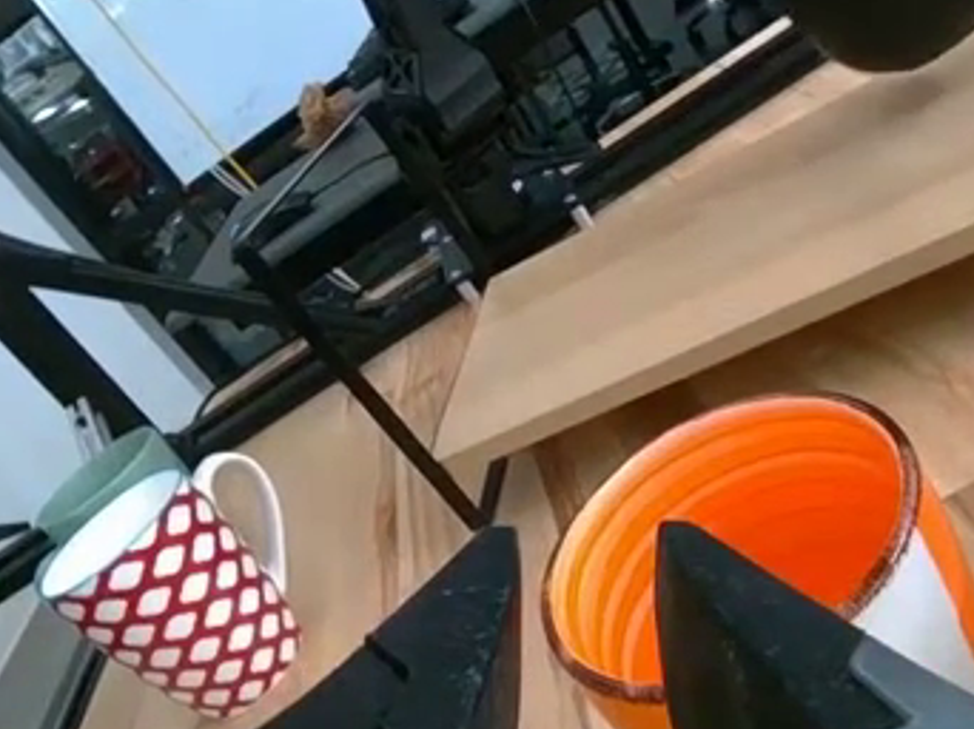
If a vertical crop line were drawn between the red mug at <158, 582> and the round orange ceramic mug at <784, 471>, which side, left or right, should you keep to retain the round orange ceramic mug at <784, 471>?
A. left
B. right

B. right

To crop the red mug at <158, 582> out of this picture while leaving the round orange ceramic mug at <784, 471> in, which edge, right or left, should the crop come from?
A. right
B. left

B. left

